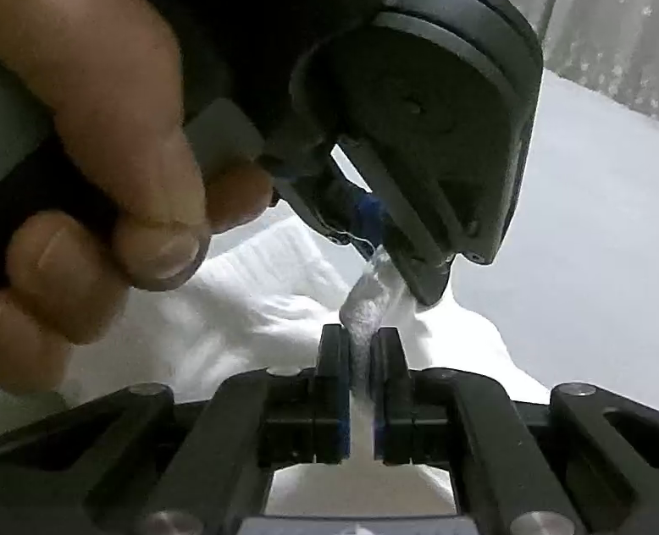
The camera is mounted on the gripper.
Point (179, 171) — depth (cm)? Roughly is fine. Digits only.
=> 8
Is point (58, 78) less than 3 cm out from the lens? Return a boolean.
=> False
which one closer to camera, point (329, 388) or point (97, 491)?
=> point (97, 491)
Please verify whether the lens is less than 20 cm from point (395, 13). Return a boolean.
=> True
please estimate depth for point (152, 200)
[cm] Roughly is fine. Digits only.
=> 8
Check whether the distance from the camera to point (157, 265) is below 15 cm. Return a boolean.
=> True
